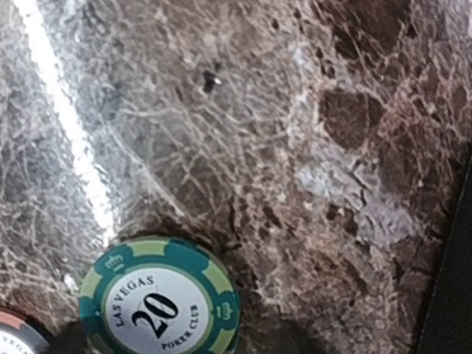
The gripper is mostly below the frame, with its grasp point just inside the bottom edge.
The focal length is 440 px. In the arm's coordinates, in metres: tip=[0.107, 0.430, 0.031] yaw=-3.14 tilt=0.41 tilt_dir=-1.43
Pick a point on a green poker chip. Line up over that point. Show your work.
Green poker chip: at (159, 301)
Going straight down, the gripper lands at: (182, 338)
Error right in the image ≈ -0.005 m
Error up in the image ≈ 0.010 m
Image right, in the arm's axes = (cos(yaw), sin(yaw)) = (cos(-3.14), sin(-3.14)) = (-1.000, -0.002)
Image up, in the arm's axes = (-sin(yaw), cos(yaw)) = (0.002, -1.000)
Move = error right * image right + error up * image up = -0.005 * (-1.000, -0.002) + 0.010 * (0.002, -1.000) = (0.005, -0.010) m
Target = tip + move = (0.107, 0.430) + (0.005, -0.010) = (0.112, 0.420) m
Length of the move = sqrt(0.005^2 + (-0.010)^2) = 0.011 m
Already lined up (within 0.02 m)? 0.011 < 0.02, so yes
